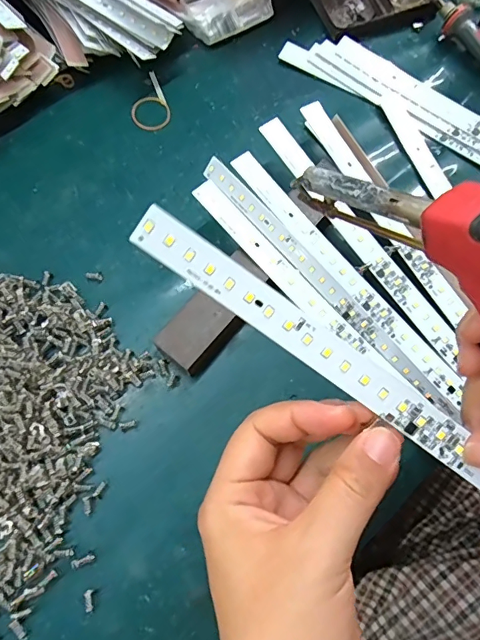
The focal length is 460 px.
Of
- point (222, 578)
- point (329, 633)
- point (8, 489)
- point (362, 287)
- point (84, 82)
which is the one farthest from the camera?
point (84, 82)

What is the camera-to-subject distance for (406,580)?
314 millimetres

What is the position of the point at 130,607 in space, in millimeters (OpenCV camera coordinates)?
(-61, 161, 268)

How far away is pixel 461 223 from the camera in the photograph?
16.1 centimetres

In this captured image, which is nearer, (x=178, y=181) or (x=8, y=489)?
(x=8, y=489)

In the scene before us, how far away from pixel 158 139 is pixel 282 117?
0.351ft

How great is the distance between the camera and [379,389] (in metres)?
0.20

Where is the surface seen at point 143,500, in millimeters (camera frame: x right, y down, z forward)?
(-58, 109, 287)

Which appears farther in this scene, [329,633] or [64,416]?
[64,416]

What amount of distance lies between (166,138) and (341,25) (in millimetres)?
203

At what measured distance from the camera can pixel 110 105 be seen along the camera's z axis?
1.291 ft

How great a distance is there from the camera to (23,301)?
1.045 ft

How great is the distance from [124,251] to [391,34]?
0.32 m

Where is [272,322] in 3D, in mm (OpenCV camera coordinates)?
(14, 1, 194)

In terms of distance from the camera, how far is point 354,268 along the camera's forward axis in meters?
0.32

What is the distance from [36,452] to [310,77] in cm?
36.8

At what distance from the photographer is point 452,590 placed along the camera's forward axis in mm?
299

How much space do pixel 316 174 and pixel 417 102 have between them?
0.685ft

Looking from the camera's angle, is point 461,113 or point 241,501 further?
point 461,113

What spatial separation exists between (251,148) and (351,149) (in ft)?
0.27

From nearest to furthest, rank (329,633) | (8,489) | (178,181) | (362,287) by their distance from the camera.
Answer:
(329,633), (8,489), (362,287), (178,181)

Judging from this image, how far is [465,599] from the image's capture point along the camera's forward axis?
0.29 meters

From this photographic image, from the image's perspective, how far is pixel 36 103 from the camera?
39.1cm
